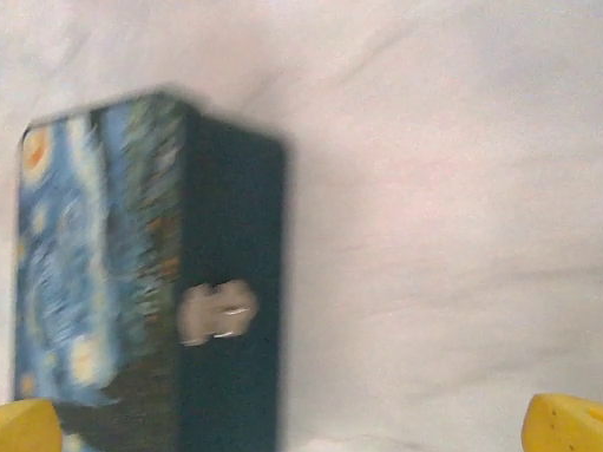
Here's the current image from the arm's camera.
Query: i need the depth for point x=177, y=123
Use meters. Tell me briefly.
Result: Maybe 0.168 metres.
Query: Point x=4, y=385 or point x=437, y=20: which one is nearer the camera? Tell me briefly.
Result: I'd say point x=437, y=20.
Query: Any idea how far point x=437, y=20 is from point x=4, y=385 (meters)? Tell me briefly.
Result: ~0.446 metres
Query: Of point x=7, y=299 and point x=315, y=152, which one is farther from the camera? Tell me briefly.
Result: That's point x=7, y=299.
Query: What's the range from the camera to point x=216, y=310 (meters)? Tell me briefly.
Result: Looks like 0.185 metres.
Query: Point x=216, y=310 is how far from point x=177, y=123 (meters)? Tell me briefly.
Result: Somewhere around 0.074 metres.
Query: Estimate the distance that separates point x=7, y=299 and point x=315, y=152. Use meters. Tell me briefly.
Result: Roughly 0.338 metres in a straight line.
